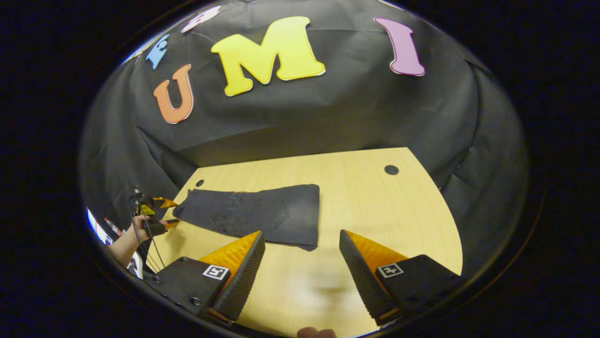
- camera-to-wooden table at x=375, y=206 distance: 36.7 cm.
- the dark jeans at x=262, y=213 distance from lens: 37.9 cm.
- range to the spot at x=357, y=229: 32.5 cm.
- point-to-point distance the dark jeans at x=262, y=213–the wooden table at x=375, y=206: 30.4 cm.
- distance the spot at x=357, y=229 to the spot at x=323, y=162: 32.7 cm.
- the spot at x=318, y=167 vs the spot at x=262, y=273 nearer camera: The spot at x=262, y=273.
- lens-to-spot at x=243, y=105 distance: 47.7 cm.
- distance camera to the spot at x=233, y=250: 10.3 cm.
